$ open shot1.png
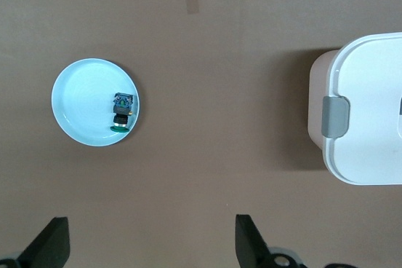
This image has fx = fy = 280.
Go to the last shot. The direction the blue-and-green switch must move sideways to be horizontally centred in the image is right.
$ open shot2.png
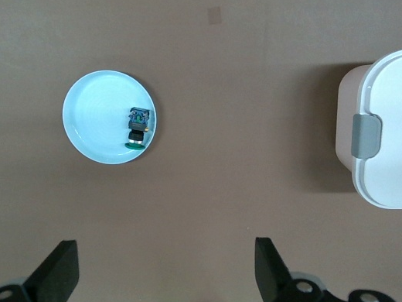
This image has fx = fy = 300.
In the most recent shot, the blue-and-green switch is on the left.
